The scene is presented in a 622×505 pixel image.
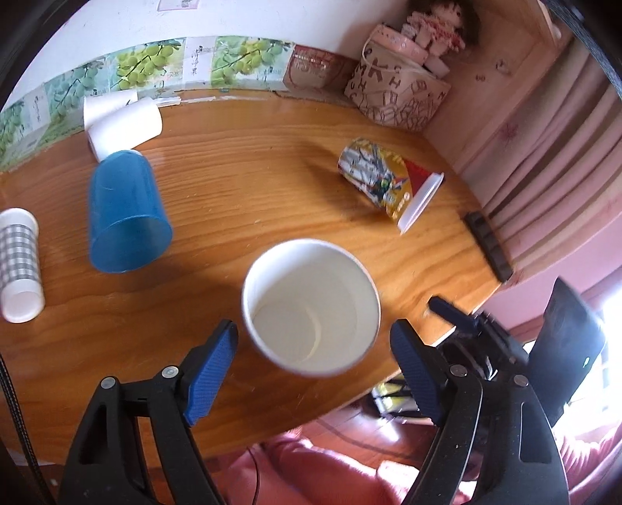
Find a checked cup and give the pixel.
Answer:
(20, 264)

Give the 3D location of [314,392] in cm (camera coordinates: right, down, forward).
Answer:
(0.2, 10.3, 16.6)

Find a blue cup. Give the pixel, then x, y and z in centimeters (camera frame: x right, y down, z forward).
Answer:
(124, 213), at (-12.4, -3.1, 12.0)

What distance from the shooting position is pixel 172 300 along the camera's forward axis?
16.3 centimetres

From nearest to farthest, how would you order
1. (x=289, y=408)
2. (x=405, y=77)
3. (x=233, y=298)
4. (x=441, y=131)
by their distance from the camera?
1. (x=289, y=408)
2. (x=233, y=298)
3. (x=405, y=77)
4. (x=441, y=131)

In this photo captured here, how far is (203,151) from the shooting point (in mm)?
244

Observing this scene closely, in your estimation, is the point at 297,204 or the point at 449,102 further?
the point at 449,102

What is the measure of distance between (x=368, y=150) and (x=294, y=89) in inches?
11.41

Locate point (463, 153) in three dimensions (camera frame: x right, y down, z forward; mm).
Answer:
(355, -249, 433)

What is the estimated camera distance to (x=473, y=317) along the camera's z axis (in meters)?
0.179

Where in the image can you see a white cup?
(121, 124)

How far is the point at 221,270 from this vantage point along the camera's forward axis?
0.188 meters

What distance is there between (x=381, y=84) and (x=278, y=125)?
24.4 cm

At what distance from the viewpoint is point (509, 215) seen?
40.2cm

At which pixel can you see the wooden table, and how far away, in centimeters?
(241, 186), 23.6 centimeters

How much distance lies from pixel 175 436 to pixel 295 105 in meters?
0.454

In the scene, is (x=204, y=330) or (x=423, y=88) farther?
(x=423, y=88)

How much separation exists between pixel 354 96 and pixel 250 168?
1.199 ft

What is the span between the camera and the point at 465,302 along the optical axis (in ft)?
0.882

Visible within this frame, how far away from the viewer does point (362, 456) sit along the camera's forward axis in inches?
29.16

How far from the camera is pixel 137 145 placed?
216 mm
